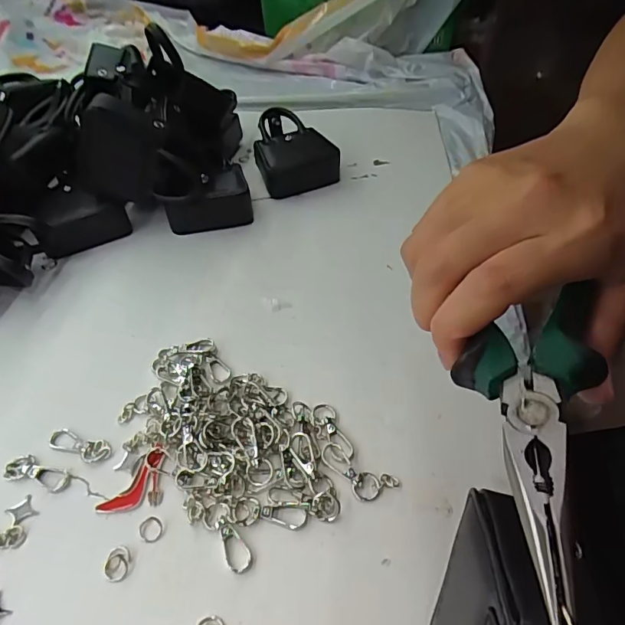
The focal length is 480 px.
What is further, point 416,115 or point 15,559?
point 416,115

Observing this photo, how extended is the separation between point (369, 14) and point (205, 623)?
70.4cm

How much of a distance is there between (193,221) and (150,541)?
10.70 inches

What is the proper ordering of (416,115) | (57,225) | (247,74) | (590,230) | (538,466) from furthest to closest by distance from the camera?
(247,74) → (416,115) → (57,225) → (590,230) → (538,466)

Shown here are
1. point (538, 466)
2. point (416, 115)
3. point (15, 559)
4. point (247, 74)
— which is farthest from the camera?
point (247, 74)

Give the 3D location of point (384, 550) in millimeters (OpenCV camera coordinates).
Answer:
(37, 123, 246)

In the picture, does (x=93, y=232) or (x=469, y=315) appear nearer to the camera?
(x=469, y=315)

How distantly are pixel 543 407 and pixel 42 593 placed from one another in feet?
0.82

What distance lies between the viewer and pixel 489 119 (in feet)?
1.96

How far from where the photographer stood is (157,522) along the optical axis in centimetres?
25.5

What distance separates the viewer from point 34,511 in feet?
0.87

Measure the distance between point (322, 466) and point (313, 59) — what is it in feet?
2.02

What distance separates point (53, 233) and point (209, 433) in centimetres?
23.3

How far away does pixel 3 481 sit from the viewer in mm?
275

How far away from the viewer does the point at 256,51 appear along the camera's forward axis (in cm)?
69.7

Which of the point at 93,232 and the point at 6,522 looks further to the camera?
the point at 93,232

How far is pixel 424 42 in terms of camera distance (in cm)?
72.9

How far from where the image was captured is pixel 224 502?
10.28 inches

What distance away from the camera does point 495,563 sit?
145 millimetres

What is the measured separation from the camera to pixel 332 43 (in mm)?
693

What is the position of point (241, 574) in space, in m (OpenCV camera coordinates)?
(-0.035, 0.131, 0.238)

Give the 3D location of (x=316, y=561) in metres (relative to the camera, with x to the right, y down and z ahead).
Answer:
(0.002, 0.127, 0.242)

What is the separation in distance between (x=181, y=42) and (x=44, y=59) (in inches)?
8.57
